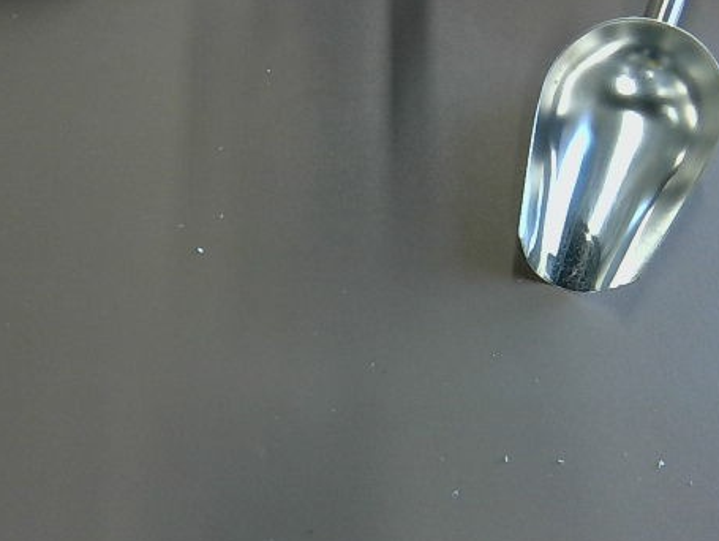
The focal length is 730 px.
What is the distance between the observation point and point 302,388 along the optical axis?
0.400 meters

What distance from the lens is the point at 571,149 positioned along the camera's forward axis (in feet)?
1.308

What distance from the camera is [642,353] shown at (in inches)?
15.53

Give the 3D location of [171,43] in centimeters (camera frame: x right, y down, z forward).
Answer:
(-11.6, -14.1, 45.4)

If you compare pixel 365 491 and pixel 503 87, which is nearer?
pixel 365 491

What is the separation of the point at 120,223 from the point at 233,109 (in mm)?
95

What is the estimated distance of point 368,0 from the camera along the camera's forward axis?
17.85 inches

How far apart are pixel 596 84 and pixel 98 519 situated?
357 mm

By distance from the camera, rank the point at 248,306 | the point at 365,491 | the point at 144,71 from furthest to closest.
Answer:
1. the point at 144,71
2. the point at 248,306
3. the point at 365,491

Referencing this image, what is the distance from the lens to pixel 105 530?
388 mm

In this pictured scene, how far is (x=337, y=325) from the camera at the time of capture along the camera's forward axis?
40.7cm

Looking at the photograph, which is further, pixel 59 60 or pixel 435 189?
pixel 59 60

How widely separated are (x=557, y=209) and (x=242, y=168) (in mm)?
182

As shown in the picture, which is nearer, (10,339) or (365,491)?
(365,491)

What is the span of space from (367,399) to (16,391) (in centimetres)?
19.5

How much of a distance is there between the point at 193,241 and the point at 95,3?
172 mm

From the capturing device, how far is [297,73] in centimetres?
44.4

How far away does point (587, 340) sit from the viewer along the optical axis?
1.305ft

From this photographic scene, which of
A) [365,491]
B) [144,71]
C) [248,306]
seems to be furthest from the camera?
[144,71]

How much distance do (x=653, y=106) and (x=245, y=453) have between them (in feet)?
0.955

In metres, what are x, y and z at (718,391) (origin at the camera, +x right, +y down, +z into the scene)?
(0.191, 0.064, 0.388)

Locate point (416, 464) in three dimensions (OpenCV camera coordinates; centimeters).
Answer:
(3.0, 10.3, 38.7)

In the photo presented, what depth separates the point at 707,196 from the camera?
0.413m
